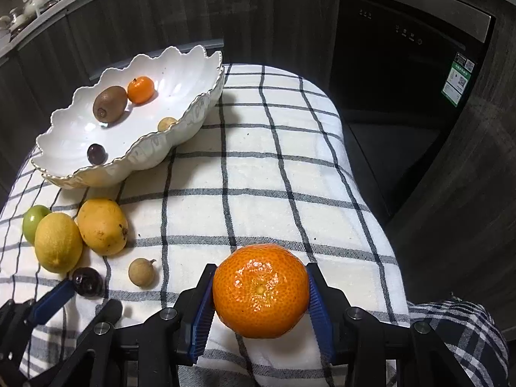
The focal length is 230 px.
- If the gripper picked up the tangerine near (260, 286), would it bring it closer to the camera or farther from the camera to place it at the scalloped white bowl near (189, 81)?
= farther
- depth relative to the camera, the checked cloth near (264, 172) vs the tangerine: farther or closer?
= farther
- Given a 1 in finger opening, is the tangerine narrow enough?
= no
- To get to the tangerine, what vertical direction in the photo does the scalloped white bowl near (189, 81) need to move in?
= down
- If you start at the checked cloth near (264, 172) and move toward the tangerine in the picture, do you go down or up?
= down
